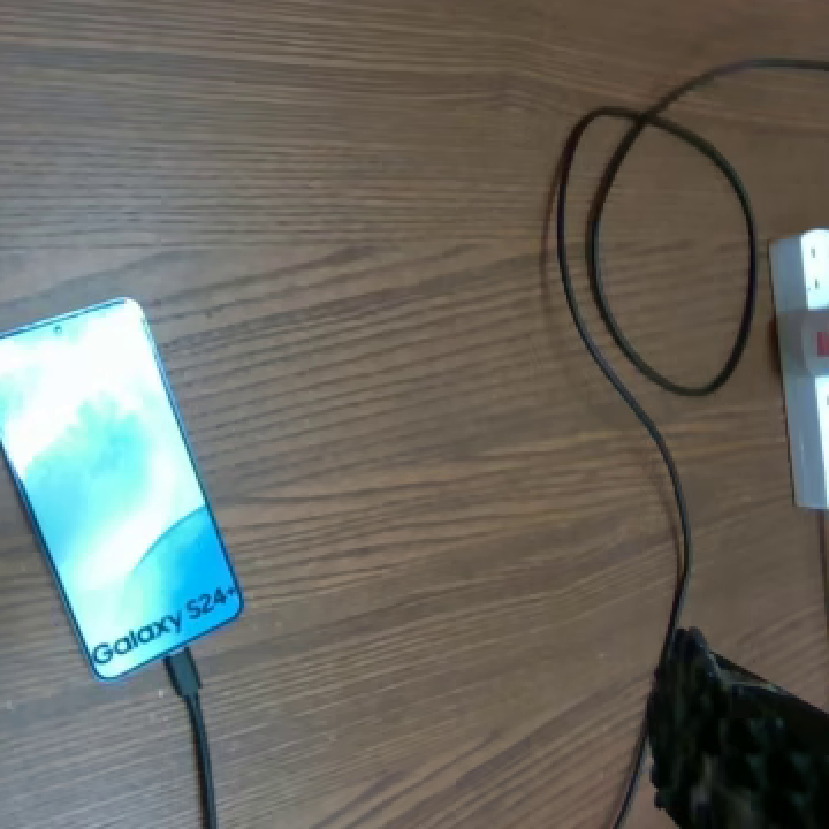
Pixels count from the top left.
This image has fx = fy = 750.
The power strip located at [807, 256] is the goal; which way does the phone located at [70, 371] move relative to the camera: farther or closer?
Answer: farther
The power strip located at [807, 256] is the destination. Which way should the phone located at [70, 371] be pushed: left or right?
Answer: right
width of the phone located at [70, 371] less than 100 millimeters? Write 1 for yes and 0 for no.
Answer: 1
